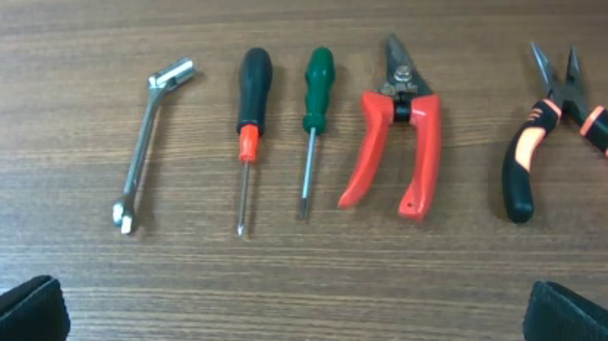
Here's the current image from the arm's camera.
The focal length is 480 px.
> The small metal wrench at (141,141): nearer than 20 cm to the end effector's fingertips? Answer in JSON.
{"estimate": false}
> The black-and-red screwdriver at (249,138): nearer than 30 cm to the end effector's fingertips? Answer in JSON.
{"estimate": true}
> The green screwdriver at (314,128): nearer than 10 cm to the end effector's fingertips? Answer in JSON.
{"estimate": false}
